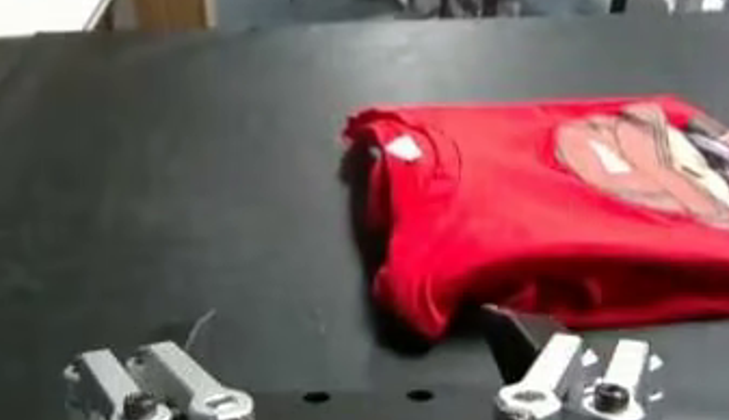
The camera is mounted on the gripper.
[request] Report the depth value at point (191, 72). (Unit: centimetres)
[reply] 64.1 cm
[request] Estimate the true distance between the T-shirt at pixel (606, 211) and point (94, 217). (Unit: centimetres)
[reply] 30.7 cm
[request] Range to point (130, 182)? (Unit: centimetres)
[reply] 47.9 cm
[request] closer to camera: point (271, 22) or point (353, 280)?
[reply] Point (353, 280)
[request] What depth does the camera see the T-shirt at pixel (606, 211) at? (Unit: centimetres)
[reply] 40.2 cm
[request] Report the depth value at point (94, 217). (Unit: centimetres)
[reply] 44.2 cm
